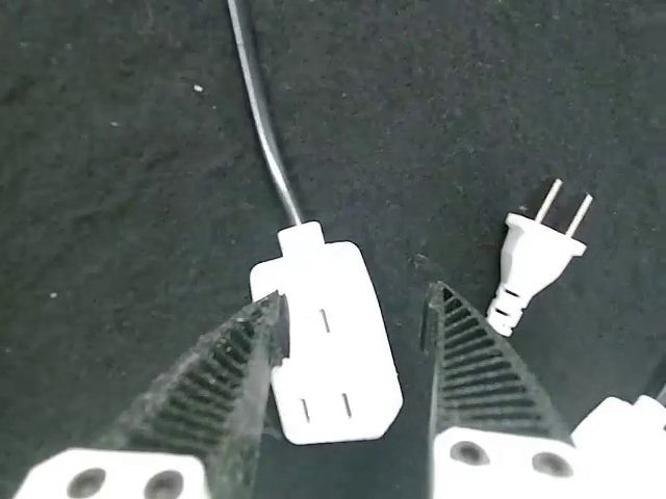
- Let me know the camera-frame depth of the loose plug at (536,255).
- around 15.1 cm
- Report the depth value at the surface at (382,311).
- around 14.9 cm
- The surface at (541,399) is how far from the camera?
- around 8.8 cm
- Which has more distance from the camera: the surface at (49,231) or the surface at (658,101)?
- the surface at (658,101)
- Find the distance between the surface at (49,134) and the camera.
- around 11.8 cm
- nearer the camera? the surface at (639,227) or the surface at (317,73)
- the surface at (317,73)
